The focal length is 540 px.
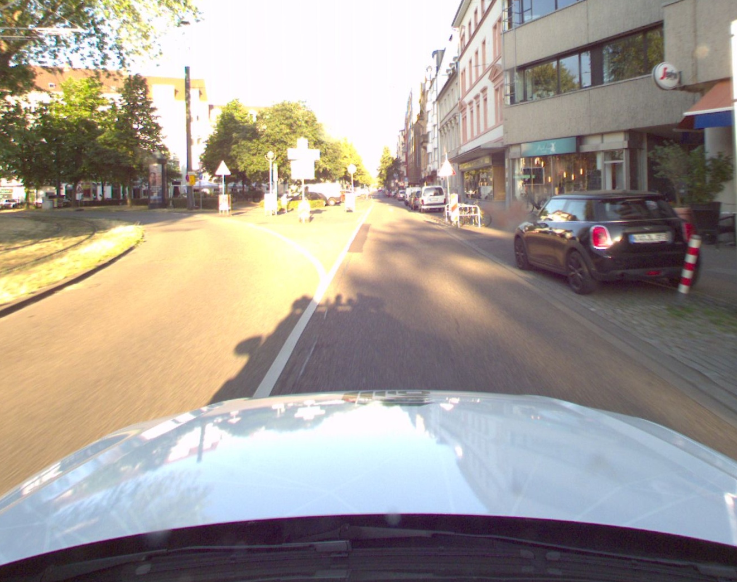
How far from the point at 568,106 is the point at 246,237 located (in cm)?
1554

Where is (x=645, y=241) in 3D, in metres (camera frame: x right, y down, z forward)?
(3.73, -0.67, 7.23)

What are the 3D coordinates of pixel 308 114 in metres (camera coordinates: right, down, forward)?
(-6.33, -18.28, 54.67)

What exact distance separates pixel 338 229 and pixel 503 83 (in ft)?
49.0

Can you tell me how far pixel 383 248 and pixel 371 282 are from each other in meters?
5.14

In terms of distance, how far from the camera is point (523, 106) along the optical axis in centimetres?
2596

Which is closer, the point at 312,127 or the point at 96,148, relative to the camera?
the point at 96,148

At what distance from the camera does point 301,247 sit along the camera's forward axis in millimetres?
14973

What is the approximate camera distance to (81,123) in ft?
170

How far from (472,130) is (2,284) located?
35520 millimetres

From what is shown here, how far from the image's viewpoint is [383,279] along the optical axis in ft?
30.9

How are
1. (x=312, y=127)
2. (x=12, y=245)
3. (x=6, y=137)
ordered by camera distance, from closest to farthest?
(x=12, y=245)
(x=6, y=137)
(x=312, y=127)

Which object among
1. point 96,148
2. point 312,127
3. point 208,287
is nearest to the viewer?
point 208,287

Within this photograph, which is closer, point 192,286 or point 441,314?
point 441,314

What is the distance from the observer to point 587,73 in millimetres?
26069

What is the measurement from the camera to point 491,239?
1606cm

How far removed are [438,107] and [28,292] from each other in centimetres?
5690

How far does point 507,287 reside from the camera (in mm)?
8444

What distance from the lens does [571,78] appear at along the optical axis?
2672cm

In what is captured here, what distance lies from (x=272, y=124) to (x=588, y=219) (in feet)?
136

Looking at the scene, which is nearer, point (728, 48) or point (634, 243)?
point (634, 243)

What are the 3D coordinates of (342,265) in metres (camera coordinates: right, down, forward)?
(-0.53, -0.57, 11.27)

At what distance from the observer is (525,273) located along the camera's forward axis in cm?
974
